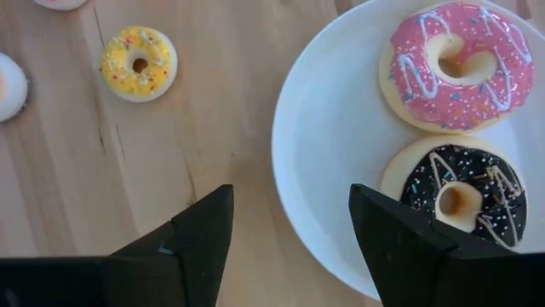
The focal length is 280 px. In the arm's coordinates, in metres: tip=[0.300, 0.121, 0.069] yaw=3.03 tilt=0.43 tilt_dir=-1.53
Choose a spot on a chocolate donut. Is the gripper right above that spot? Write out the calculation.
Chocolate donut: at (453, 165)
Spot straight below the gripper: (294, 188)
Offset right in the image ≈ 0.088 m
Offset up in the image ≈ 0.015 m
Image right, in the arm's axes = (cos(yaw), sin(yaw)) = (cos(3.03), sin(3.03)) = (-0.994, 0.111)
Image up, in the arm's axes = (-sin(yaw), cos(yaw)) = (-0.111, -0.994)
Move = offset right * image right + offset up * image up = 0.088 * (-0.994, 0.111) + 0.015 * (-0.111, -0.994) = (-0.089, -0.005) m
Goal = tip + move = (0.300, 0.121) + (-0.089, -0.005) = (0.211, 0.116) m
Length of the move = sqrt((-0.089)^2 + (-0.005)^2) = 0.089 m
Lined up (within 0.02 m)? 0.089 >= 0.02, so no
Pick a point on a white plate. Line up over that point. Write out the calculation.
White plate: at (339, 133)
Spot straight below the gripper: (294, 188)
Offset right in the image ≈ 0.030 m
Offset up in the image ≈ 0.036 m
Image right, in the arm's axes = (cos(yaw), sin(yaw)) = (cos(3.03), sin(3.03)) = (-0.994, 0.111)
Image up, in the arm's axes = (-sin(yaw), cos(yaw)) = (-0.111, -0.994)
Move = offset right * image right + offset up * image up = 0.030 * (-0.994, 0.111) + 0.036 * (-0.111, -0.994) = (-0.034, -0.032) m
Goal = tip + move = (0.300, 0.121) + (-0.034, -0.032) = (0.266, 0.089) m
Length of the move = sqrt((-0.034)^2 + (-0.032)^2) = 0.047 m
Lined up before moving (within 0.02 m)? 0.047 >= 0.02, so no
